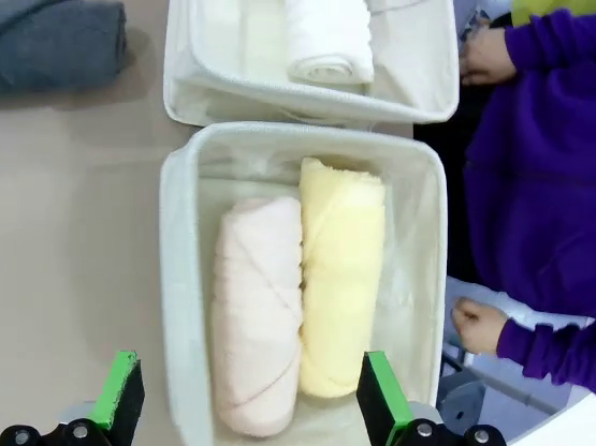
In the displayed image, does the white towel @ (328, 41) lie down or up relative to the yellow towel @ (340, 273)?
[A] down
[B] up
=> [B]
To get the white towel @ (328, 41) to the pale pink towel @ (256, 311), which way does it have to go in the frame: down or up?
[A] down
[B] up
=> [A]
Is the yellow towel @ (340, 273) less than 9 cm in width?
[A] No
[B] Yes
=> [B]
